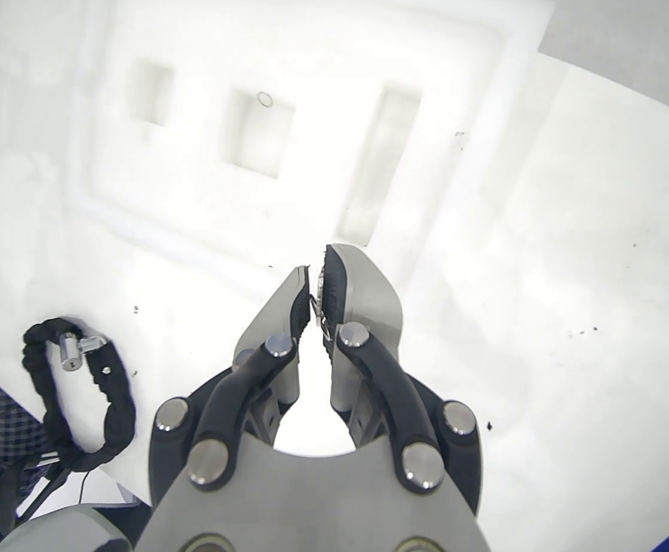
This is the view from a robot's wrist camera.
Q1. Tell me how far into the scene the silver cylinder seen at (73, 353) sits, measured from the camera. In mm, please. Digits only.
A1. 278

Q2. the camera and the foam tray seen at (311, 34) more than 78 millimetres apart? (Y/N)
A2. Y

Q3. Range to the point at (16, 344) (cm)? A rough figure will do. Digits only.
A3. 36

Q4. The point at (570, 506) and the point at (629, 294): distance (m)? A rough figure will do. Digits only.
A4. 0.18

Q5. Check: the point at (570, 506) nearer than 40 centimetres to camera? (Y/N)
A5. Y

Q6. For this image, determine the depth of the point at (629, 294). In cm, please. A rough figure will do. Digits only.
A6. 18

